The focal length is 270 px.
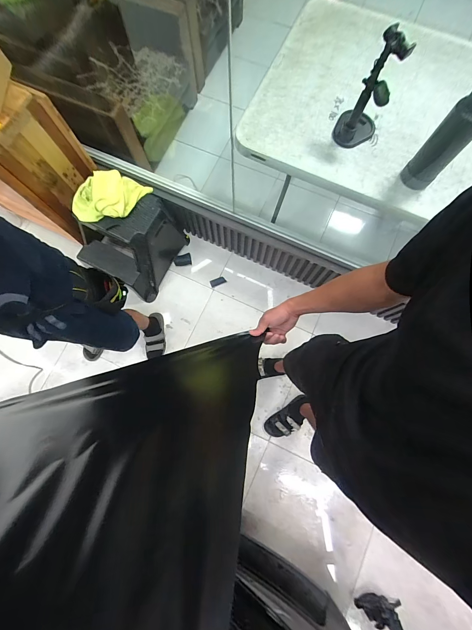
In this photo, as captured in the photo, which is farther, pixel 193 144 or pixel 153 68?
pixel 193 144

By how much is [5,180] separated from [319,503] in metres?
1.914

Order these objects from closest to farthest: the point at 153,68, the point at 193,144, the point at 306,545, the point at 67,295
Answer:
the point at 67,295 < the point at 306,545 < the point at 153,68 < the point at 193,144

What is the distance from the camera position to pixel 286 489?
1.337 meters

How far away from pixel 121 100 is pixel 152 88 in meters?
0.169

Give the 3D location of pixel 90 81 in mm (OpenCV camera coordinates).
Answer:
(-746, -1194, 1386)

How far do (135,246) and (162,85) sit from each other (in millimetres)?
863

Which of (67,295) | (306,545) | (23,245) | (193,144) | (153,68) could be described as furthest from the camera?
(193,144)

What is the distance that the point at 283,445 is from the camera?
4.491 ft

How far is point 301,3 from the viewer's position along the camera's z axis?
1897 mm

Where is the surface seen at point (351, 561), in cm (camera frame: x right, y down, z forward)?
(52.6, 112.2, 126.5)

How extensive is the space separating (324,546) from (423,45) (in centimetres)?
202.2

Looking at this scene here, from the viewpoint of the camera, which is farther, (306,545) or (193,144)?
(193,144)

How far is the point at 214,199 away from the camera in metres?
1.339

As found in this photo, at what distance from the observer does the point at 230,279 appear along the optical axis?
1.529 metres

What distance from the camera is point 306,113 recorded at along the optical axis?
0.900 m

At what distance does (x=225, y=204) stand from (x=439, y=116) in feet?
2.743

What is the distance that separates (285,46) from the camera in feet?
3.051

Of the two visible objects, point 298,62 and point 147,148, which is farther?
point 147,148

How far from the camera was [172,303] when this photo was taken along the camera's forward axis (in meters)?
1.498

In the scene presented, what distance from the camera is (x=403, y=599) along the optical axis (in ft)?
3.972

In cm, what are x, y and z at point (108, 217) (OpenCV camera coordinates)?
(-54.2, -41.5, 115.9)

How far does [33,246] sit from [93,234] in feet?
2.786
